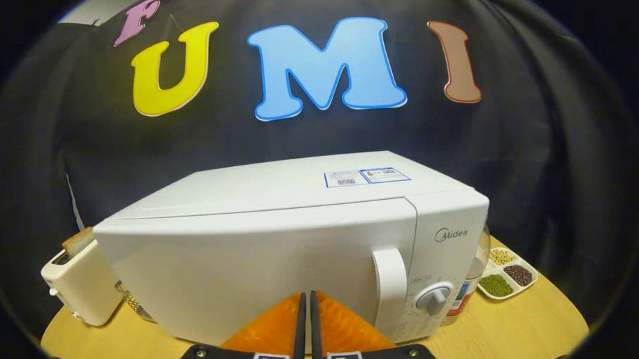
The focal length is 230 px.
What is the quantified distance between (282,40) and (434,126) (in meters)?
0.440

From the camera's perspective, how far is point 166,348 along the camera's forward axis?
0.649 feet

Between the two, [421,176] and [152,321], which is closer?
[421,176]

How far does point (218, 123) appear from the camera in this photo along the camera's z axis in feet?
1.725

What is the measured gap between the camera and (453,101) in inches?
19.10

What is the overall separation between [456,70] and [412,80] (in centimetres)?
15.1

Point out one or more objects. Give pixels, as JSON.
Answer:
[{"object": "wooden table", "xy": [514, 341]}]

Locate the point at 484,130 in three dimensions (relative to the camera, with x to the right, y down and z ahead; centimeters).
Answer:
(45.4, -16.9, 49.9)

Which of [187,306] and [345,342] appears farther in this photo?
[187,306]

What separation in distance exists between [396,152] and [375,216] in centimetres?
41.6

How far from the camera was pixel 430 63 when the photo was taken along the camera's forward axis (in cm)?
45.8

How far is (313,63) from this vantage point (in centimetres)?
47.5

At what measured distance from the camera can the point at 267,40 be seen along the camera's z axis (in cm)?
46.2

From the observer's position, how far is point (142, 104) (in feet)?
1.606

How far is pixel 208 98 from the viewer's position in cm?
50.7

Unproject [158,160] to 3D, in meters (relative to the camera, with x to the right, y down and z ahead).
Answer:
(-0.453, -0.075, 0.533)

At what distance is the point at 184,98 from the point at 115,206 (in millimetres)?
474

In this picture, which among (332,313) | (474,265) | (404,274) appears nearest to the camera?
(332,313)
